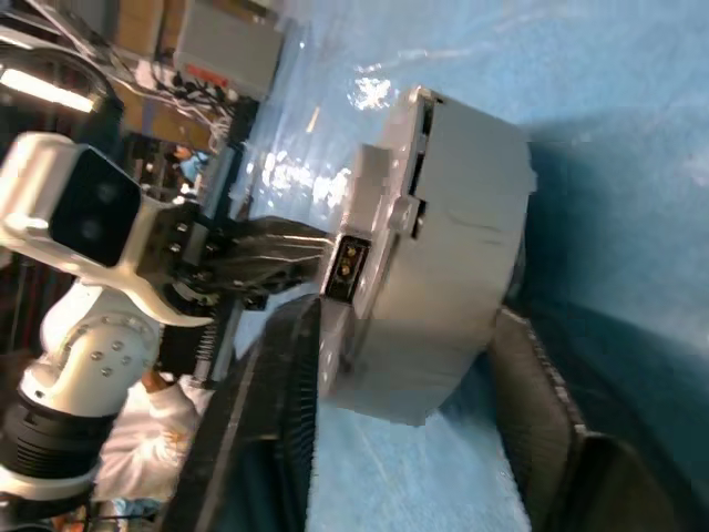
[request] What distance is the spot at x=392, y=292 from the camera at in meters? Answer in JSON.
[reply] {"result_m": 0.090}
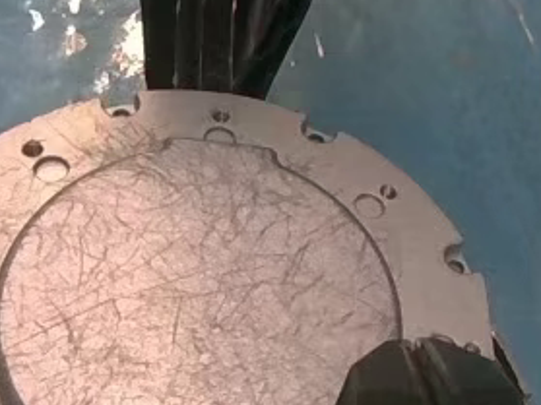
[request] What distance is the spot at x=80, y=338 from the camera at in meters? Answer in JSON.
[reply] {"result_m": 0.097}
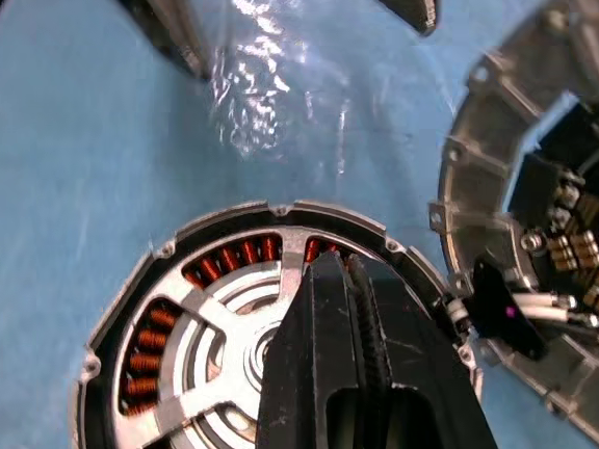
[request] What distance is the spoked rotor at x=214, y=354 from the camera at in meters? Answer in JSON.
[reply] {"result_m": 0.105}
